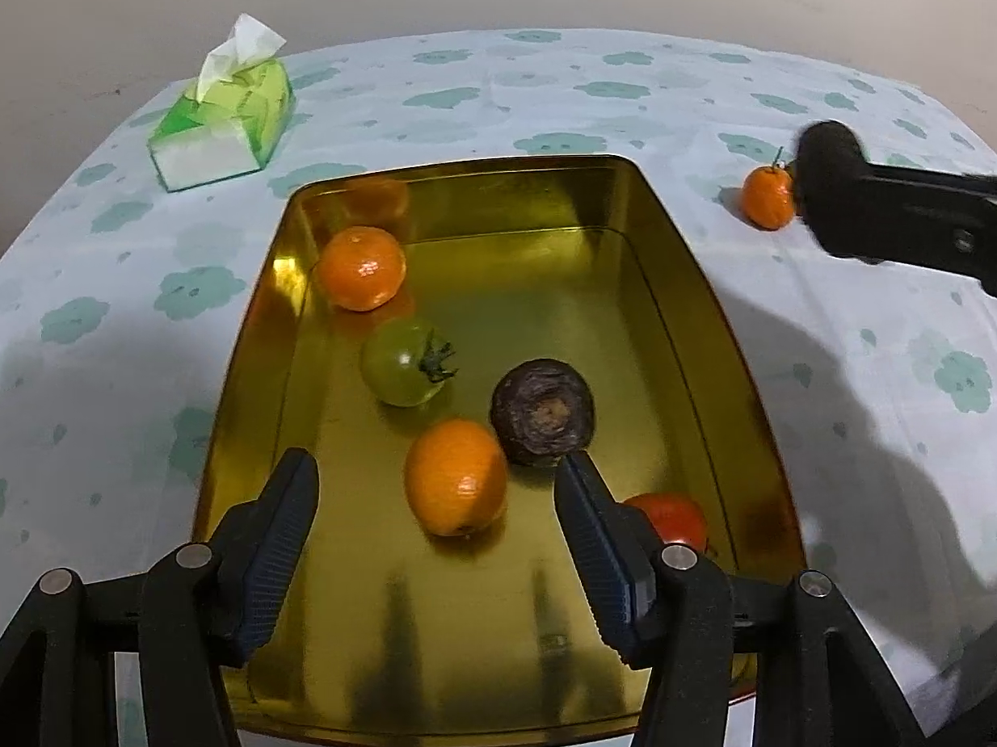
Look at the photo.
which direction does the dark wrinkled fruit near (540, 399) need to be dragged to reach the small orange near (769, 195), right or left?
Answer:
right
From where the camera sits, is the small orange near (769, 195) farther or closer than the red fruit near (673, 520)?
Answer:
farther
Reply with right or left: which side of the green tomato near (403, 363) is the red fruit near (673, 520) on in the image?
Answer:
right
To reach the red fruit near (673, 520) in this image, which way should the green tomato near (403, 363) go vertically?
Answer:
down
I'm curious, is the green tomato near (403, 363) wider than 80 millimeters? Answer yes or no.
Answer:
no
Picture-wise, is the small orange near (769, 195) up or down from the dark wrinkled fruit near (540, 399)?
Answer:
up
